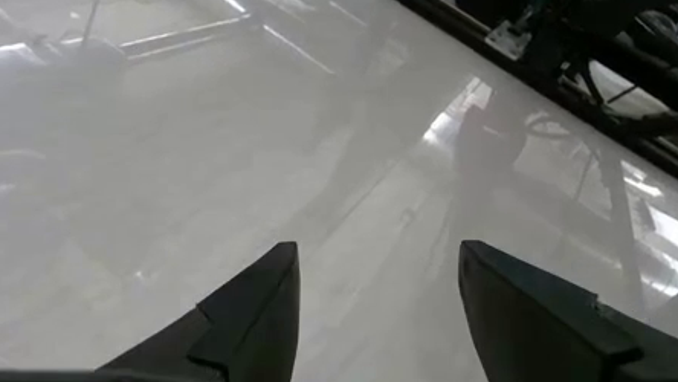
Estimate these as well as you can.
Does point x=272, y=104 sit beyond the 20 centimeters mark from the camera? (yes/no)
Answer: yes
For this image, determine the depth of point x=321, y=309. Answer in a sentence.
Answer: Seen from the camera, point x=321, y=309 lies at a depth of 24 centimeters.
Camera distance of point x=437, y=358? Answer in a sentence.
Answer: The z-distance from the camera to point x=437, y=358 is 25 centimeters.
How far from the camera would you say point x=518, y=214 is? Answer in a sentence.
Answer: Seen from the camera, point x=518, y=214 lies at a depth of 40 centimeters.
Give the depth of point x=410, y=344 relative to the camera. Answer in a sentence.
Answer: Along the camera's viewing axis, point x=410, y=344 is 25 centimeters out.
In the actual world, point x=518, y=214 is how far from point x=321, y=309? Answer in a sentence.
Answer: The Euclidean distance from point x=518, y=214 to point x=321, y=309 measures 22 centimeters.
